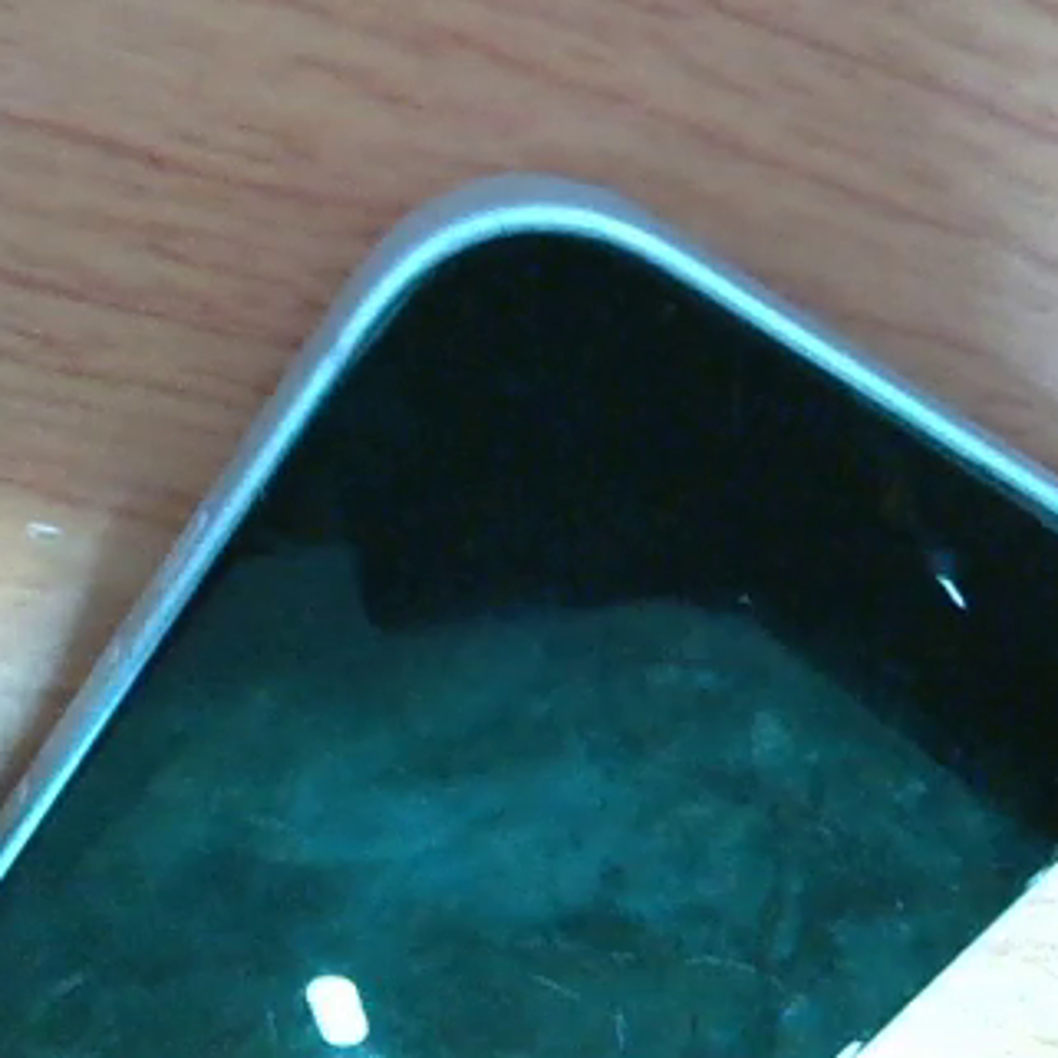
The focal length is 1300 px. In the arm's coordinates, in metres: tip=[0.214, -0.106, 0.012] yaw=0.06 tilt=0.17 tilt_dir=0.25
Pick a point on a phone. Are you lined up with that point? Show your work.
Phone: pixel (608, 687)
Where the gripper would land: (495, 818)
Offset right in the image ~ 0.008 m
Offset up in the image ~ 0.014 m
Image right, in the arm's axes = (cos(yaw), sin(yaw)) = (cos(0.06), sin(0.06)) = (0.998, 0.060)
Image up, in the arm's axes = (-sin(yaw), cos(yaw)) = (-0.060, 0.998)
Move = offset right * image right + offset up * image up = 0.008 * (0.998, 0.060) + 0.014 * (-0.060, 0.998) = (0.007, 0.014) m
Goal = tip + move = (0.214, -0.106) + (0.007, 0.014) = (0.221, -0.092) m
Distance to move = sqrt(0.007**2 + 0.014**2) = 0.016 m
Lined up (within 0.02 m)? 0.016 < 0.02, so yes
